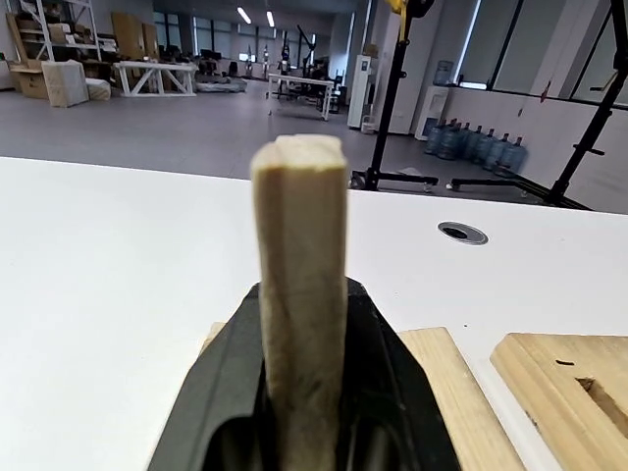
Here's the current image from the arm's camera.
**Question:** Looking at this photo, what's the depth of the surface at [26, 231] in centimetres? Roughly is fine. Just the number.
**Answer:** 28

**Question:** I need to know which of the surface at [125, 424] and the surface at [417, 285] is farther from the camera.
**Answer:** surface at [417, 285]

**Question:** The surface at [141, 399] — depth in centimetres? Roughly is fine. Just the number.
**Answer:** 16

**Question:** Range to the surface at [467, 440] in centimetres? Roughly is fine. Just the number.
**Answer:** 13

